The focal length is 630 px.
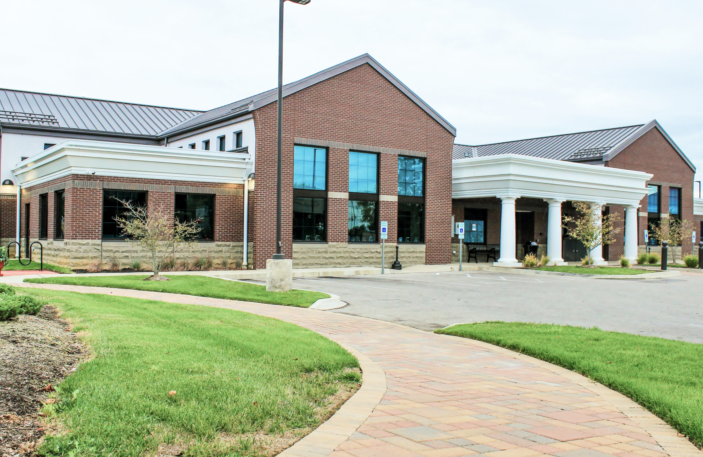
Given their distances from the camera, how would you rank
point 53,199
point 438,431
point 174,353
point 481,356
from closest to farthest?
1. point 438,431
2. point 174,353
3. point 481,356
4. point 53,199

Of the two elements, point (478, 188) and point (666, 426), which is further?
point (478, 188)

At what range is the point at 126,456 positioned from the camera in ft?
13.4

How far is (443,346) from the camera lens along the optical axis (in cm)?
914

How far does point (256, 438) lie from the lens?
464 centimetres

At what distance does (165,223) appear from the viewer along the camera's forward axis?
20282 millimetres

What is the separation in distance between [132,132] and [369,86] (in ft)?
48.0

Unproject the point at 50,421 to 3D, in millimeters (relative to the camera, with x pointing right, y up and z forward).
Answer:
(-2250, -1442, 4684)

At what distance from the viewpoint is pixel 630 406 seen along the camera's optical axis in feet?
19.7

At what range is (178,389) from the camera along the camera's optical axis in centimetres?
543

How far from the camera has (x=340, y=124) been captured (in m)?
27.4

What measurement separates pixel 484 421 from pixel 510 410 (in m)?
0.48

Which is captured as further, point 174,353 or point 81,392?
point 174,353

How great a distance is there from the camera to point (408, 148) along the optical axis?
29.7 meters

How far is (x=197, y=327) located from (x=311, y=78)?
1892 centimetres

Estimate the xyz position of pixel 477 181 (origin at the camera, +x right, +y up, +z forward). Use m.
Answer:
(6.35, 2.38, 31.73)

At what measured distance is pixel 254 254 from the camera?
24775 mm

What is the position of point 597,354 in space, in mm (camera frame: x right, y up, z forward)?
(3176, -1622, 8195)

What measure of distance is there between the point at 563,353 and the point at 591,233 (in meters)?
24.8

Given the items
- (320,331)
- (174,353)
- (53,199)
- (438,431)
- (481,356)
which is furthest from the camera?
(53,199)

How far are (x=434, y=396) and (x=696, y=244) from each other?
51.4 meters

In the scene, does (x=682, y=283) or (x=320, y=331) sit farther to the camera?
(x=682, y=283)

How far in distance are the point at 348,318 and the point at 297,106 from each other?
1566 centimetres
